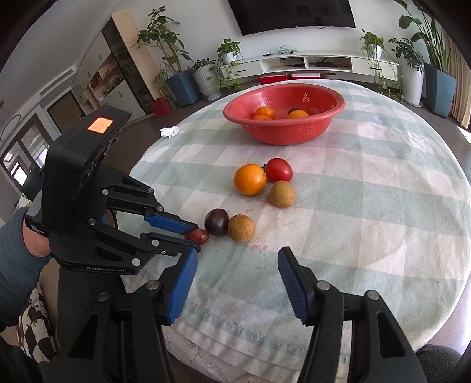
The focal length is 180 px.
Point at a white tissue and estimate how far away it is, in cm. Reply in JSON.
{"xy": [165, 132], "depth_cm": 39.6}
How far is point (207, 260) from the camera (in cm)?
17.5
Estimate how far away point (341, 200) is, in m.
0.170
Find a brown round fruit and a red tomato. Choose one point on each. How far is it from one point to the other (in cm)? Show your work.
Brown round fruit: at (241, 225), depth ≈ 16.6 cm
Red tomato: at (278, 169), depth ≈ 19.3 cm
Offset in the image plane ≈ 7.2 cm
Depth offset = 19.3 − 16.6 = 2.7 cm
Straight-line distance = √(offset in the image plane² + depth offset²) = √(7.2² + 2.7²) = 7.7 cm
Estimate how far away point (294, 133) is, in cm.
21.4
